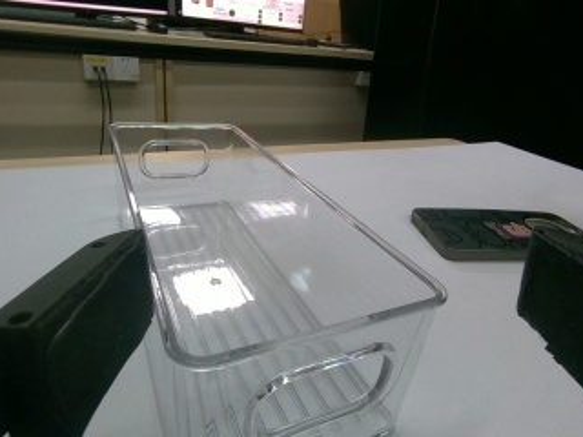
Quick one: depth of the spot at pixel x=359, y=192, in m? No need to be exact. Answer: Somewhere near 0.43 metres.
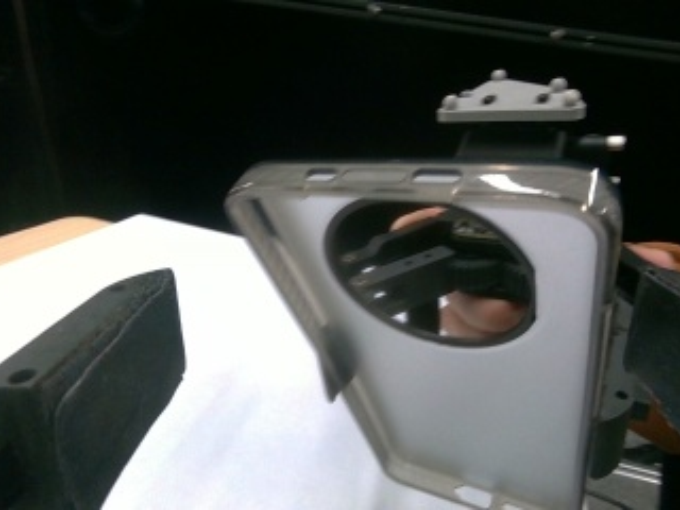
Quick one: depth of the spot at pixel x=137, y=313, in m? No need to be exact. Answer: Somewhere near 0.08 metres.
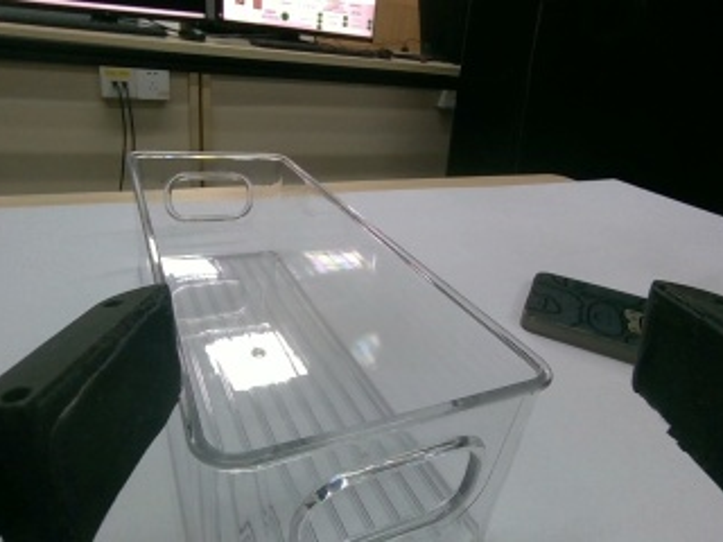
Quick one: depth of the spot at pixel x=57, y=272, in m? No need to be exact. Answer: Somewhere near 0.31 metres.
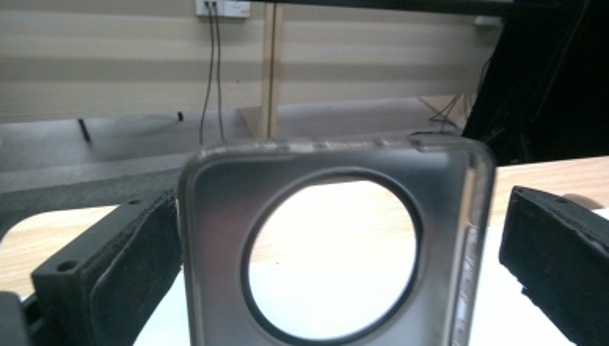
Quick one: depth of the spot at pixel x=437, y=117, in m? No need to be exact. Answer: Somewhere near 2.03 metres.
